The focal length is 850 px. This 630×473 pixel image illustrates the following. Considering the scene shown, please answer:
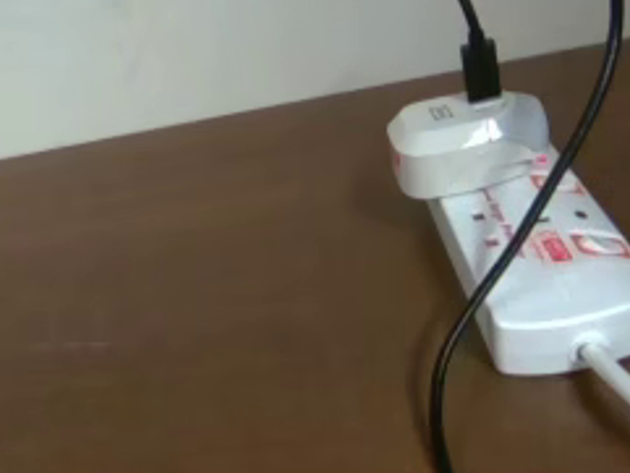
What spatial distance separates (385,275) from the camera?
1.384 feet

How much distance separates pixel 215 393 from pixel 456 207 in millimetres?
141

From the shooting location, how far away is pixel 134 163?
570 mm

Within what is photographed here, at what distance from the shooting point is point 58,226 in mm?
509

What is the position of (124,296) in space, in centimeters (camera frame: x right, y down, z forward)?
(-9.9, 3.2, 43.4)

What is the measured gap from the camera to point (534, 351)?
0.349m

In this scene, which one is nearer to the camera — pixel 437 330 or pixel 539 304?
pixel 539 304

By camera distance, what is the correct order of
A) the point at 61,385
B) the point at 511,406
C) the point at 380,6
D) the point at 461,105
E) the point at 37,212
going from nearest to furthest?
the point at 511,406 < the point at 61,385 < the point at 461,105 < the point at 37,212 < the point at 380,6

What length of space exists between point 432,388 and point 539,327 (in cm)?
4.5

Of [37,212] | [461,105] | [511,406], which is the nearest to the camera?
[511,406]

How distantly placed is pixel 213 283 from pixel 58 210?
0.504ft

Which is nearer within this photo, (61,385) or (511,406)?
(511,406)

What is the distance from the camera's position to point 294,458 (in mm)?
330

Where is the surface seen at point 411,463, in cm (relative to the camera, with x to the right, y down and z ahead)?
(3.2, 8.2, 32.3)

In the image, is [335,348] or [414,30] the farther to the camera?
[414,30]

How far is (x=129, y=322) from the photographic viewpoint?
1.363 feet

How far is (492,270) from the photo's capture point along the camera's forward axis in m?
0.368

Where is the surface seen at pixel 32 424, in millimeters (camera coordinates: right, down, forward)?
(-124, 84, 359)

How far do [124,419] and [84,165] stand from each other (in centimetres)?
26.8

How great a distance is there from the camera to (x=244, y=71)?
1.972 ft

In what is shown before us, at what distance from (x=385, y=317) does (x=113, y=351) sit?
0.126m

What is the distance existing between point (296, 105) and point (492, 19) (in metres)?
0.138

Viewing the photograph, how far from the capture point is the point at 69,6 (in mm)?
561
